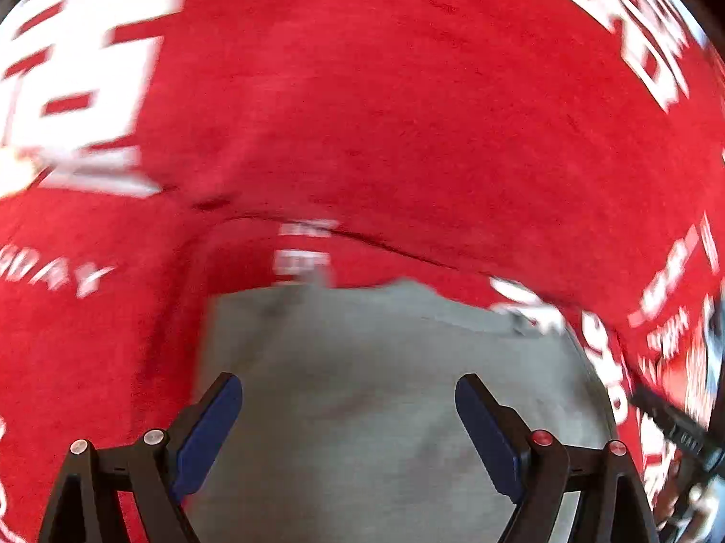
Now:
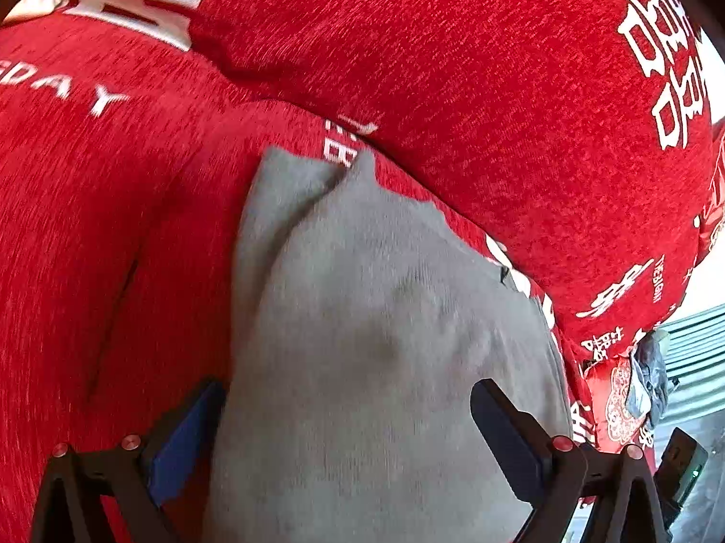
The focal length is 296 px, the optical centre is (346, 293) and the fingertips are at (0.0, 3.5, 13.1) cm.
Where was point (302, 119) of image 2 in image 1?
[265, 233]
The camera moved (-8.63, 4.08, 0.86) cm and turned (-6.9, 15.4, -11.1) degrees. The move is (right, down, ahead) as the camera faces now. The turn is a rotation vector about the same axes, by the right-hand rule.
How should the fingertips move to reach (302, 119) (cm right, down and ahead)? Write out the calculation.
In image 1: (265, 233)
Lens distortion: large, but it mostly cancels out here
Without the rotation = (265, 233) rotated by (6.9, -15.4, 11.1) degrees = (185, 160)
Disparity in x = 185 - 302 = -117 px
Pixels from centre = 185 - 346 = -161 px
Depth = (focal length · move right - pixels from centre · move ahead) / disparity = (296 · (-8.63) - (-161) · 0.86) / (-117) = (-2554.48 - (-138.46)) / (-117) = -2416.02 / (-117) = 20.6 cm
Right of the camera ≈ -3.5 cm
Down from the camera ≈ -14.0 cm
From the fingertips = (right, down, depth) - fingertips = (-3.5, -14.0, 20.6) - (0.0, 3.5, 13.1) = (-3.5, -17.5, 7.5) cm
Is that point where the fingertips would close? no
